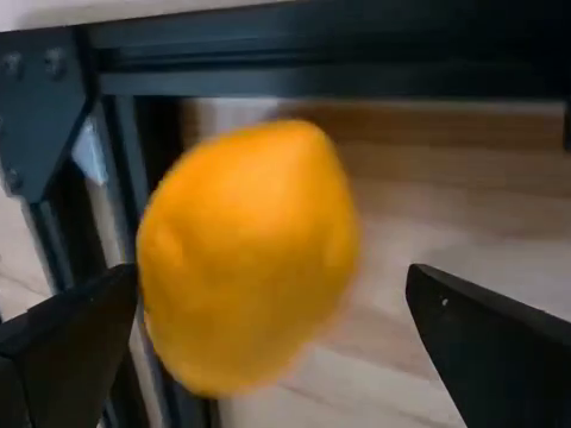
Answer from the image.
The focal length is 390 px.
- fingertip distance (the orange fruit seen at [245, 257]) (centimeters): 3.1
